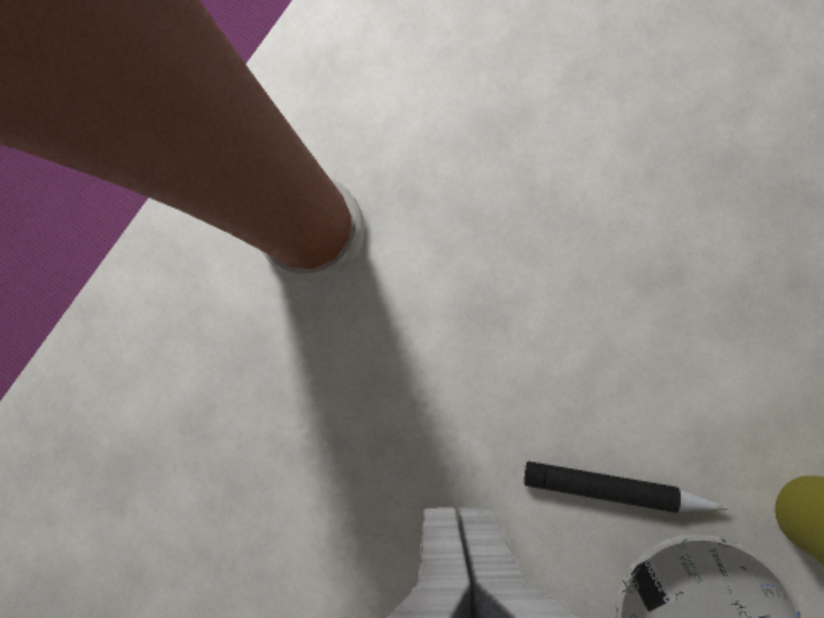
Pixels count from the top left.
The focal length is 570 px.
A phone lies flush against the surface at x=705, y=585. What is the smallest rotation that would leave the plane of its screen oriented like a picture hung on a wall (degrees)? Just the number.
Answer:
90
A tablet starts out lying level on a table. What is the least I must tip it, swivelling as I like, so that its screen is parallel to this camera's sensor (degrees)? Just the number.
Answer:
11
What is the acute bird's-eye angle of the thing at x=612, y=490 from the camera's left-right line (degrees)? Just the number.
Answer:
9
